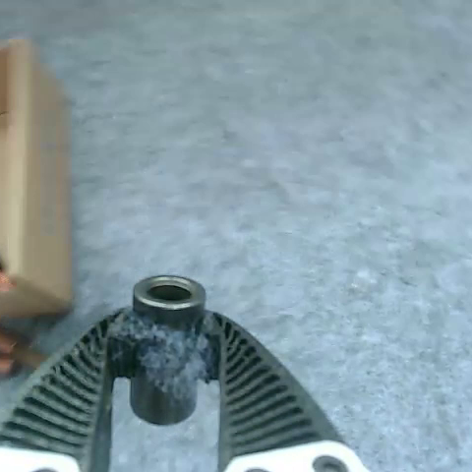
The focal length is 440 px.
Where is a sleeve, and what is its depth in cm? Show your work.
Pixel: (169, 315)
Edges: (154, 276), (176, 423)
Apparent span = √((176 - 154)² + (423 - 276)²) = 149 px
Physical span ≈ 3.7 cm
Depth = focal length × physical span / apparent span = 440 × 3.7 / 149 = 10.9 cm
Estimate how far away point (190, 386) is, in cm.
10.6
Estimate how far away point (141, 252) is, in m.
0.246
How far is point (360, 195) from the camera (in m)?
0.228
